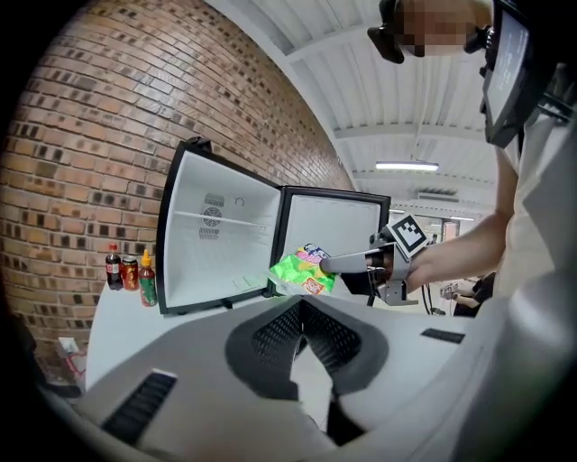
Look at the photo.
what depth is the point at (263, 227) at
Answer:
48.8 centimeters
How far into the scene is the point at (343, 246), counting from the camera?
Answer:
40.9 centimeters
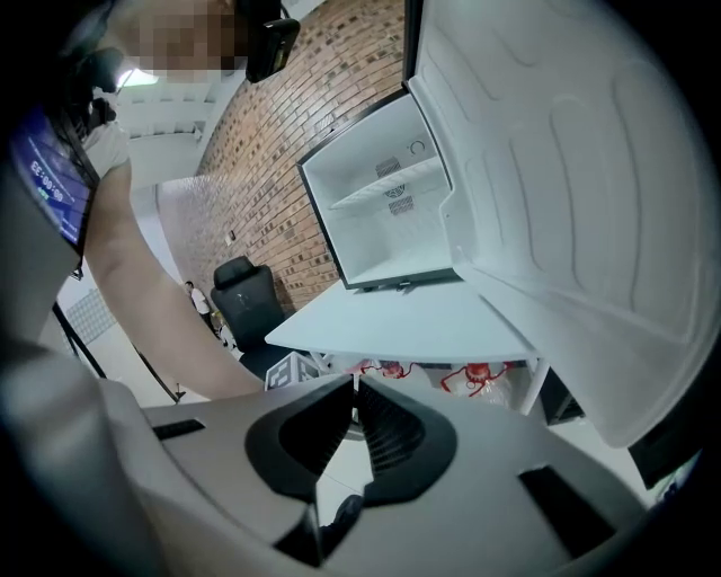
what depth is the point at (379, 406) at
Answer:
7.9 centimeters
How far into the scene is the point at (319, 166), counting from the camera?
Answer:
44.7 centimeters
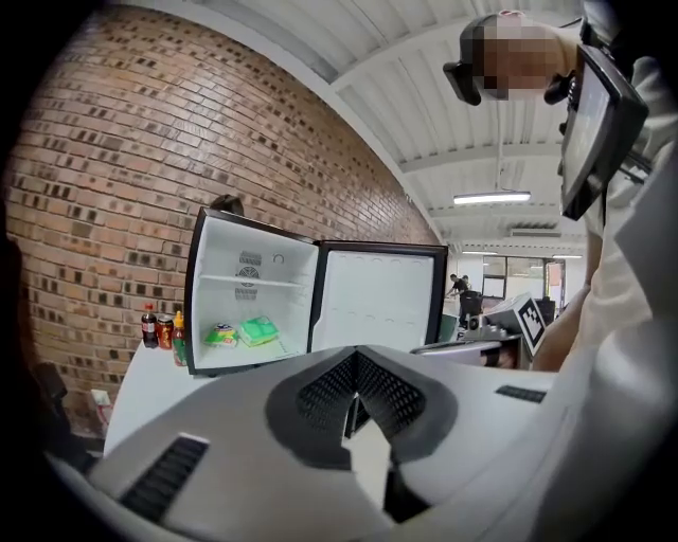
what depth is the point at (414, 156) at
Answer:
166.9 centimeters
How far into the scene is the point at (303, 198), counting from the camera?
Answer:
91.6 centimeters
